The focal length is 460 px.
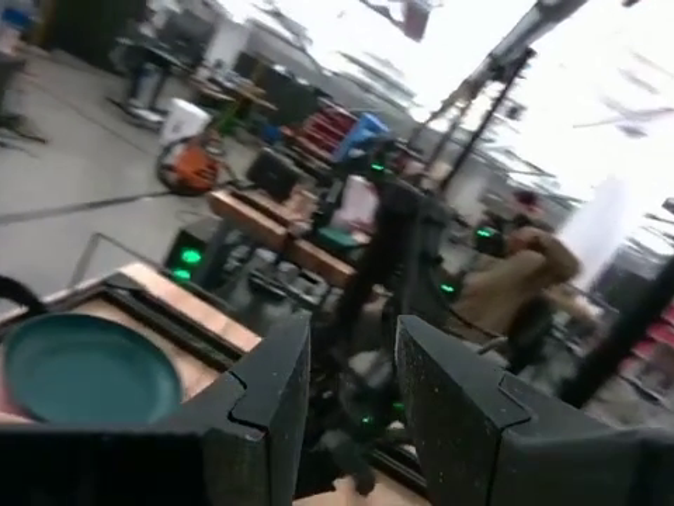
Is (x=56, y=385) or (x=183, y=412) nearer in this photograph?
(x=183, y=412)

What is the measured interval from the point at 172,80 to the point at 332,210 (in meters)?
4.634

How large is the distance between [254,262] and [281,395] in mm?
2738

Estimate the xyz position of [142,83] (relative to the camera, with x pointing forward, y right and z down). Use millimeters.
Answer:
(5696, -2490, -2163)

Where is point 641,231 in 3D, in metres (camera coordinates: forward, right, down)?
(4.795, 3.133, -0.223)

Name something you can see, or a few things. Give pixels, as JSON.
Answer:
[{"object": "person", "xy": [518, 281]}]

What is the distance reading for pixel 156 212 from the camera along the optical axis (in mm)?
3745

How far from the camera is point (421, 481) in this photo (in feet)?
2.502

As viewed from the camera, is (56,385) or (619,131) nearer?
(56,385)

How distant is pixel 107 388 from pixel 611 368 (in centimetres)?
69.5

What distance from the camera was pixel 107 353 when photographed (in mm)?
562

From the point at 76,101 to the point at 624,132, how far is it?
20.215 ft

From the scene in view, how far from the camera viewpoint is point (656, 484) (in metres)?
0.038

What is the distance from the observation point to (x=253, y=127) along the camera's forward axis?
5.388 meters

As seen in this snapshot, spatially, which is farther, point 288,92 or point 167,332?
point 288,92

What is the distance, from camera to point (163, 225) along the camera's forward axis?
11.840ft

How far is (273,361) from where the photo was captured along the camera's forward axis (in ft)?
0.253

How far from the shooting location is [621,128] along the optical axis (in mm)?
4802
